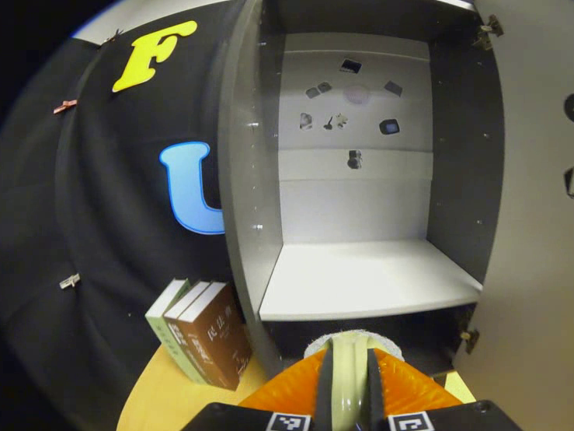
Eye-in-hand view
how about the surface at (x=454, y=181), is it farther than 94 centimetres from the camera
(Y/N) N
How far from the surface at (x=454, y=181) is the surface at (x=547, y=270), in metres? 0.293 metres
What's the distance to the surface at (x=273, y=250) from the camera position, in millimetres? 473 millimetres
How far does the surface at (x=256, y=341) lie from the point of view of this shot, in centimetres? 33.0 centimetres
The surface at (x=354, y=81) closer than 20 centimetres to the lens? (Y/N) N
